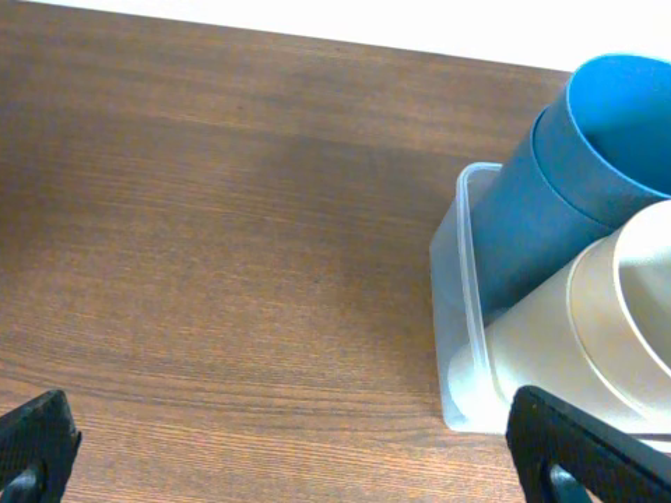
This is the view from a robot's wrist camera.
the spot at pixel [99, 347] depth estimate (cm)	33.0
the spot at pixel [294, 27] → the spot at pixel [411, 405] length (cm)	41.5
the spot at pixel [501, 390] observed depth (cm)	28.4
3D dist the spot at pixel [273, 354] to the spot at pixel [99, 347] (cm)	13.2
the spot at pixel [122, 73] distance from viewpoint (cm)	45.2
